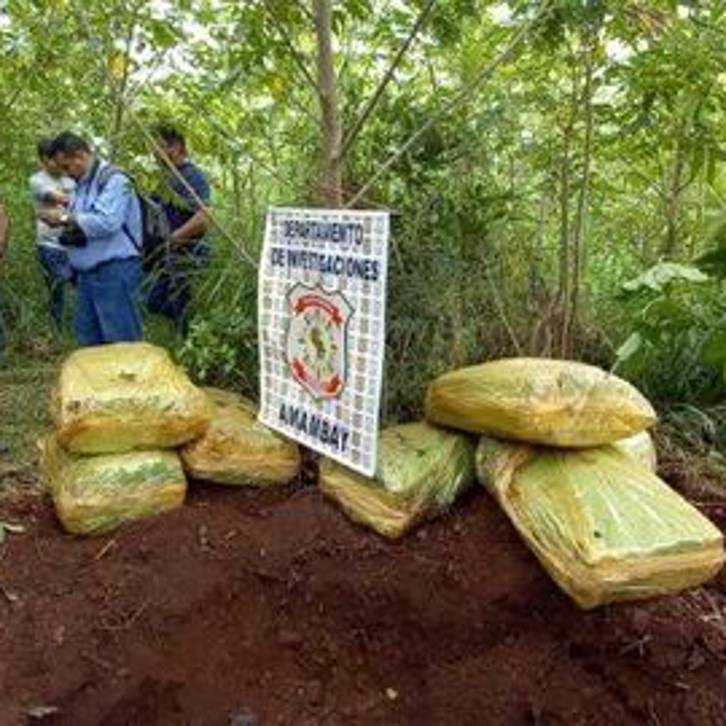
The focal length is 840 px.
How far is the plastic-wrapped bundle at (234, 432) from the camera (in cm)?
248.9
